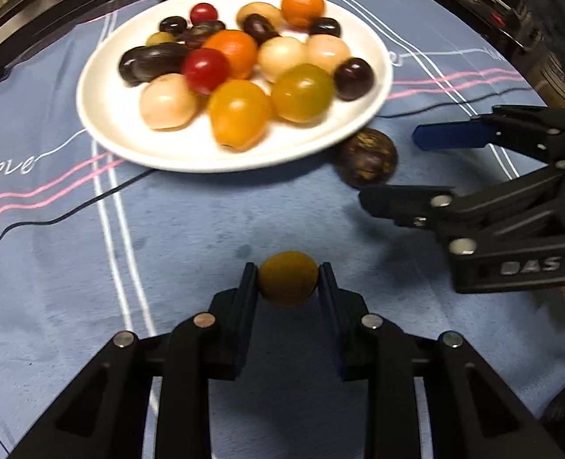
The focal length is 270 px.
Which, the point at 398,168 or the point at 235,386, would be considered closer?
the point at 235,386

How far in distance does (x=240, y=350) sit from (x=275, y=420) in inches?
2.90

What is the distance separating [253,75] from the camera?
186 millimetres

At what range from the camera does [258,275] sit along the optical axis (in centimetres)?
11.6

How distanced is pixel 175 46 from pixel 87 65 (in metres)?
0.091

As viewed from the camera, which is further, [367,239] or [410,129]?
[410,129]

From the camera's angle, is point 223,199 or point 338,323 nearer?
point 338,323

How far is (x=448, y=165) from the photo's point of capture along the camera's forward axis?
172 millimetres

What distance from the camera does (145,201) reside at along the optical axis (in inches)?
6.14

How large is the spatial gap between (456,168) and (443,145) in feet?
0.095

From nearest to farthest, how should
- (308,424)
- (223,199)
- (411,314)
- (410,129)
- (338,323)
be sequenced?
(338,323)
(308,424)
(411,314)
(223,199)
(410,129)

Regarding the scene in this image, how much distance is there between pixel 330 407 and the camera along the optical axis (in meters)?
0.119

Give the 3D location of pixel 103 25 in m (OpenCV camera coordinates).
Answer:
(-0.258, -0.276, 0.234)

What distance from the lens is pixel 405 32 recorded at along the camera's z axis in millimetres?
230

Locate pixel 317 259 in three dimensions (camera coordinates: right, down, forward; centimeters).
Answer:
(1.9, 1.7, 14.9)

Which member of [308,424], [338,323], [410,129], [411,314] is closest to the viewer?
[338,323]

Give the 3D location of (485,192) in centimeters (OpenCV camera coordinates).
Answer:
(7.6, -1.1, 7.9)

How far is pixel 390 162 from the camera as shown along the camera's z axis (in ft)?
0.498

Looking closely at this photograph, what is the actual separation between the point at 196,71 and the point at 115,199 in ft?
0.319

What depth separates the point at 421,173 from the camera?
6.65 inches

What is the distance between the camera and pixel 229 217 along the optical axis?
0.156 meters

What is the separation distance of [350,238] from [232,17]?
25.2 centimetres

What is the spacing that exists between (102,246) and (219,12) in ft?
0.843
